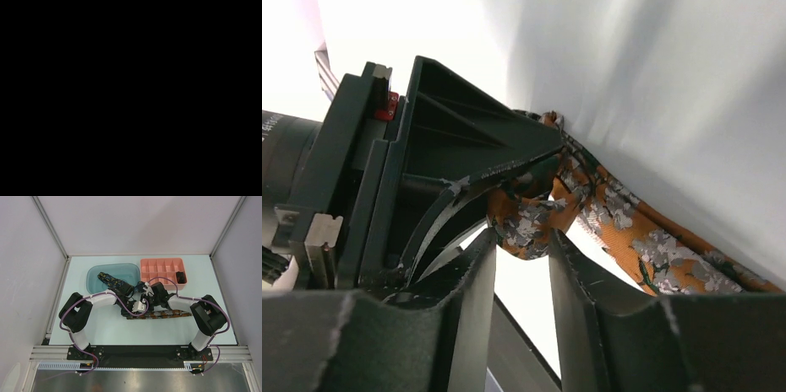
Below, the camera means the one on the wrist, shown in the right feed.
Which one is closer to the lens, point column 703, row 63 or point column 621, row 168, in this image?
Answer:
point column 703, row 63
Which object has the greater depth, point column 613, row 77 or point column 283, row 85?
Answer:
point column 283, row 85
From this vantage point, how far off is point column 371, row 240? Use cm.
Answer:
9.7
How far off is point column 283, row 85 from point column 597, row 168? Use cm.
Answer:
65.4
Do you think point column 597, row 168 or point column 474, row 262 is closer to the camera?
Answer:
point column 474, row 262
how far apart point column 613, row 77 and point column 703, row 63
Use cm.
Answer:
3.9
